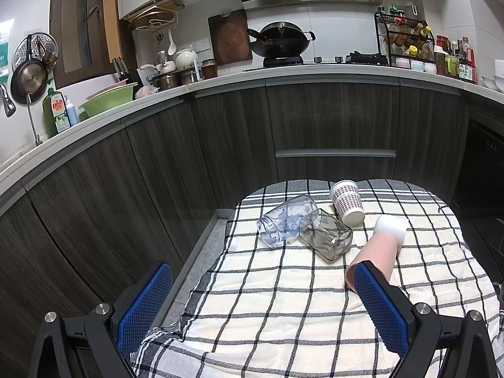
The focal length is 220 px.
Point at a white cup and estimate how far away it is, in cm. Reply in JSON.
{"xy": [391, 227], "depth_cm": 35.7}
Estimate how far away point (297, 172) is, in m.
1.07
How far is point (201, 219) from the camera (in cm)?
114.4
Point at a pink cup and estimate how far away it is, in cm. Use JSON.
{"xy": [376, 254], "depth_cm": 30.4}
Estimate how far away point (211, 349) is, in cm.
27.2
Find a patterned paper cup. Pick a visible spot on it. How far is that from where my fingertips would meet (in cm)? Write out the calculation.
Where the fingertips would meet: pixel (262, 257), depth ≈ 13.1 cm
Patterned paper cup: pixel (347, 202), depth ≈ 45.5 cm
Ahead = object depth - fingertip depth = 45.5 - 13.1 = 32.4 cm
Right of the fingertips ≈ 18.6 cm
Down from the fingertips ≈ -3.0 cm
Distance = sqrt(ahead^2 + right^2 + down^2) = sqrt(32.4^2 + 18.6^2 + (-3.0)^2) = 37.5 cm
